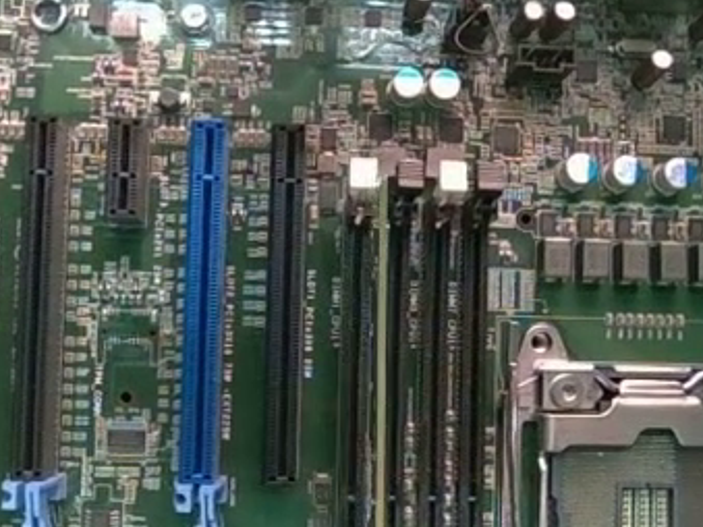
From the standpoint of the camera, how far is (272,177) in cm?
21.0

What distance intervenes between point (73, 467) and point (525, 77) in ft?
0.510

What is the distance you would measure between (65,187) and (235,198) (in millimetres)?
44

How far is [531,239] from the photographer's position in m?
0.219

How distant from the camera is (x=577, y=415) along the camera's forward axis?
0.208m

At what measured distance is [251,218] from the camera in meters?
0.214

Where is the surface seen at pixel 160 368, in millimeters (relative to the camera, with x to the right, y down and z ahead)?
(-49, 27, 209)

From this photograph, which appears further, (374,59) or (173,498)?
(374,59)

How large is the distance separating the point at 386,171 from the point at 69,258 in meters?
0.085

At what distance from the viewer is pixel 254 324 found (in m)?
0.212

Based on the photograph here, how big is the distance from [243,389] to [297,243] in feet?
0.131

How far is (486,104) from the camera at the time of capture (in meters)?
0.222

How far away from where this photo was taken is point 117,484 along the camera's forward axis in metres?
0.205

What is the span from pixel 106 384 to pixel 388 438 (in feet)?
0.242

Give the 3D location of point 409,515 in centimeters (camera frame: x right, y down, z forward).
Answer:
(1.5, 6.5, 20.7)

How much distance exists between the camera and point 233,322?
211 millimetres

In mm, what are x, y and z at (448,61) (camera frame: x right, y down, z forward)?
(26, -54, 223)

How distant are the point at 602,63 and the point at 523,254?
57 mm

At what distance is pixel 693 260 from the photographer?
218 millimetres

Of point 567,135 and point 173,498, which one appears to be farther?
point 567,135
